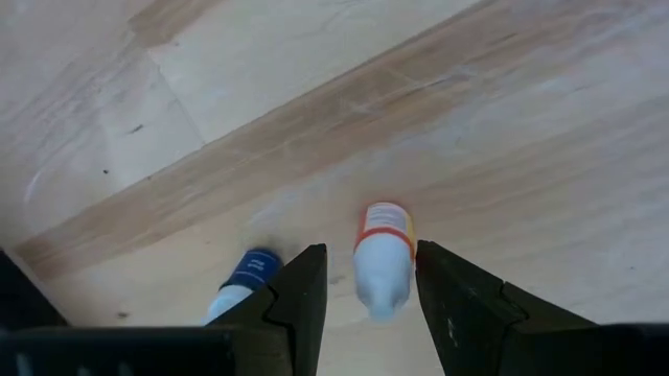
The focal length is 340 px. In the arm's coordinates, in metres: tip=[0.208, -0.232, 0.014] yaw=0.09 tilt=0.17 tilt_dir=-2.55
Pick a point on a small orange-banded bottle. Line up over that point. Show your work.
Small orange-banded bottle: at (387, 239)
Spot straight below the gripper: (368, 250)
Error right in the image ≈ 0.006 m
Error up in the image ≈ 0.008 m
Image right, in the arm's axes = (cos(yaw), sin(yaw)) = (cos(0.09), sin(0.09)) = (0.996, 0.090)
Image up, in the arm's axes = (-sin(yaw), cos(yaw)) = (-0.090, 0.996)
Move = error right × image right + error up × image up = 0.006 × (0.996, 0.090) + 0.008 × (-0.090, 0.996) = (0.005, 0.009) m
Target = tip + move = (0.208, -0.232) + (0.005, 0.009) = (0.213, -0.223) m
Length of the move = √(0.005² + 0.009²) = 0.010 m
Lined up to begin with (within 0.02 m)? 0.010 < 0.02, so yes
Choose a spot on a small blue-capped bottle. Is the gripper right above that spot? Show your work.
Small blue-capped bottle: at (261, 264)
Spot straight below the gripper: (368, 250)
Error right in the image ≈ -0.041 m
Error up in the image ≈ -0.016 m
Image right, in the arm's axes = (cos(yaw), sin(yaw)) = (cos(0.09), sin(0.09)) = (0.996, 0.090)
Image up, in the arm's axes = (-sin(yaw), cos(yaw)) = (-0.090, 0.996)
Move = error right × image right + error up × image up = -0.041 × (0.996, 0.090) + (-0.016) × (-0.090, 0.996) = (-0.039, -0.020) m
Target = tip + move = (0.208, -0.232) + (-0.039, -0.020) = (0.169, -0.252) m
Length of the move = √((-0.039)² + (-0.020)²) = 0.044 m
Lined up (within 0.02 m)? 0.044 ≥ 0.02, so no
